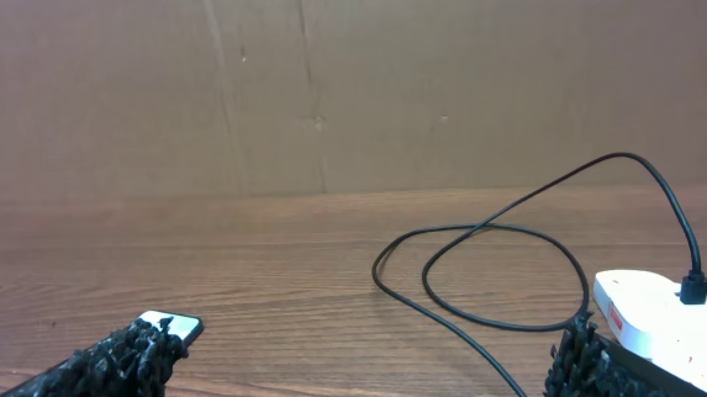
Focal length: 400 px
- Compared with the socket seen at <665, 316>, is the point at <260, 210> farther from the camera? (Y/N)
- Y.
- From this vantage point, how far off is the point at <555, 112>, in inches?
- About 21.0 inches.
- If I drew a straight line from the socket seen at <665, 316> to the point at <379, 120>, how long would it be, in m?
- About 0.416 metres.
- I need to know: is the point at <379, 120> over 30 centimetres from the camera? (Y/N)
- Y.
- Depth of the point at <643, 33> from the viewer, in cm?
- About 47.7 centimetres.
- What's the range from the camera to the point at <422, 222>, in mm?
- About 521 millimetres.
